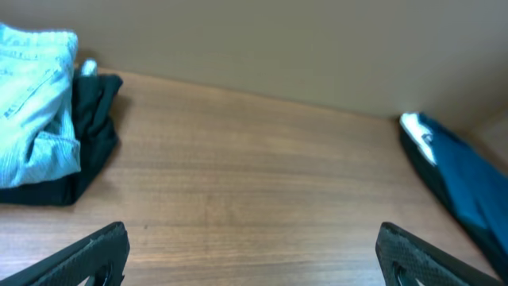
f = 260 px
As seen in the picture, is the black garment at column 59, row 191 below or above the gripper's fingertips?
The black garment at column 59, row 191 appears above the gripper's fingertips in the picture.
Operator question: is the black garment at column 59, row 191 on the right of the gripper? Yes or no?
no
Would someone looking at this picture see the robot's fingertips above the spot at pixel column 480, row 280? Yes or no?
Yes.
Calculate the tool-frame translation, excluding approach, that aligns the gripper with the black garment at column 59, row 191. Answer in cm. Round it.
It's 22 cm left and 11 cm down.
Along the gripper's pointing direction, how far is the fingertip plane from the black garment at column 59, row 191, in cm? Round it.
The black garment at column 59, row 191: 17 cm.
